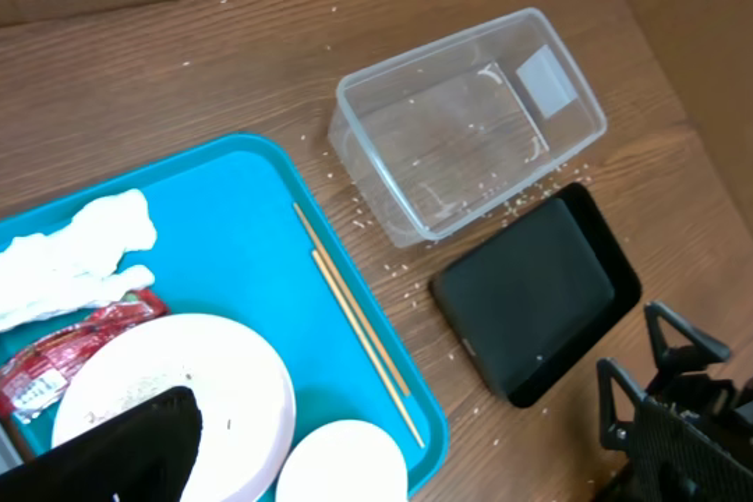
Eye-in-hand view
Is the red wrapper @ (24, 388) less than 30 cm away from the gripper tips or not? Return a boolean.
False
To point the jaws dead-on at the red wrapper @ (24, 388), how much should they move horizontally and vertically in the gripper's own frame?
Left: 30.8 cm / down: 17.8 cm
